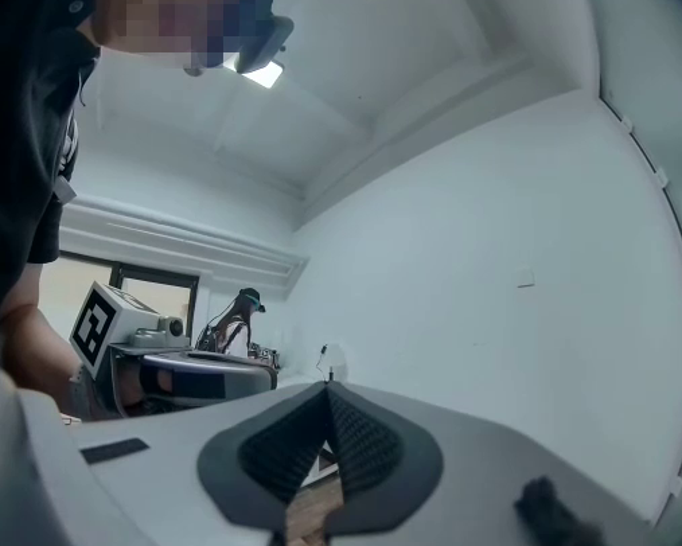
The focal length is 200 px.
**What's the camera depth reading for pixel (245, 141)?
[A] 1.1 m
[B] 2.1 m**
B

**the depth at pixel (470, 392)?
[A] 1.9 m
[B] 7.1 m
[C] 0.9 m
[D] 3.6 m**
C

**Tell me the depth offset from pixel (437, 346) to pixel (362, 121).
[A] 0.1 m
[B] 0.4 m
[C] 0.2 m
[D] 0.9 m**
D

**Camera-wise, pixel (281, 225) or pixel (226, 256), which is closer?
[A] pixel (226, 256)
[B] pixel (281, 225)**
A

